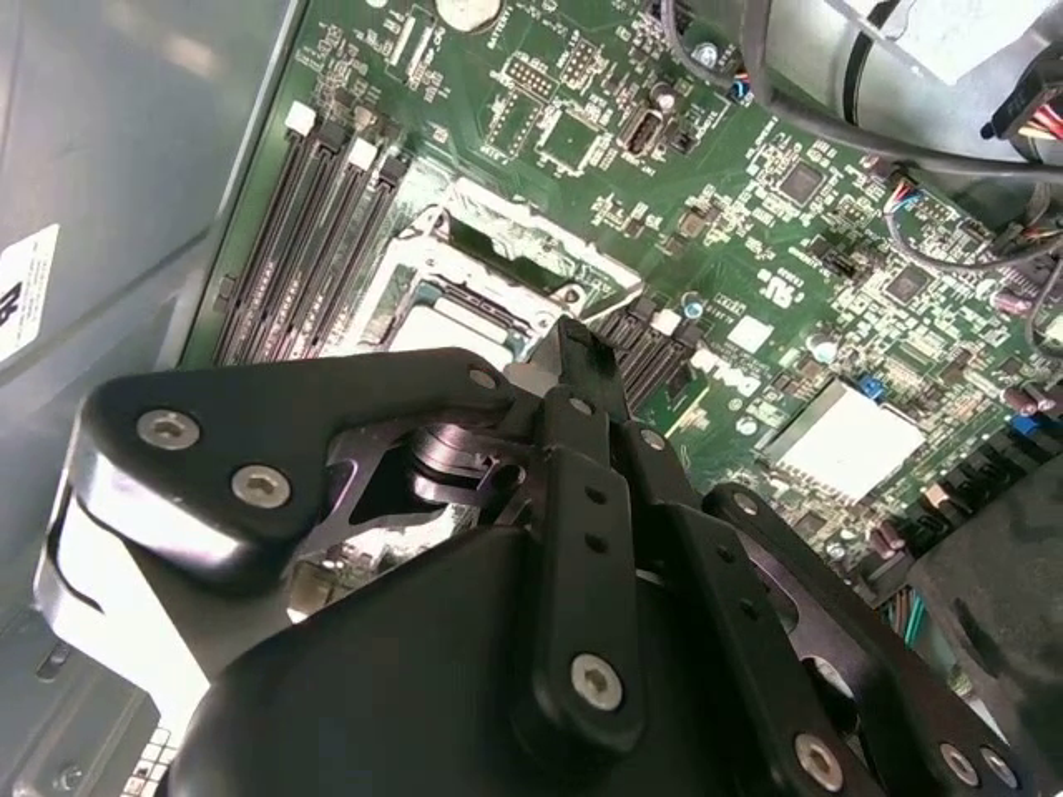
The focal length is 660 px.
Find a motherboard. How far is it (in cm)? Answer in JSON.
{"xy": [477, 170], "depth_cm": 22.0}
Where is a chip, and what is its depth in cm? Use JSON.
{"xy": [803, 181], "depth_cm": 21.9}
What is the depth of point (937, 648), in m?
0.269
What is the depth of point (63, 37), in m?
0.105
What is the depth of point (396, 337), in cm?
24.6
